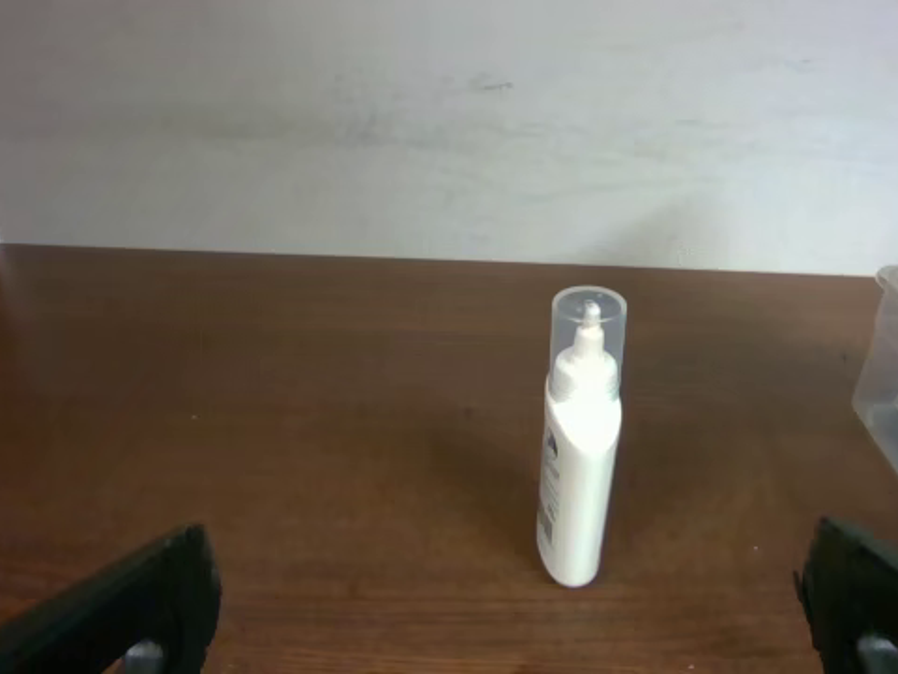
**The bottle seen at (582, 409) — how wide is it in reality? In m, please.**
I'd estimate 0.030 meters.

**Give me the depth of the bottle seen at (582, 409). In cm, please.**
I'd estimate 24.5 centimeters.

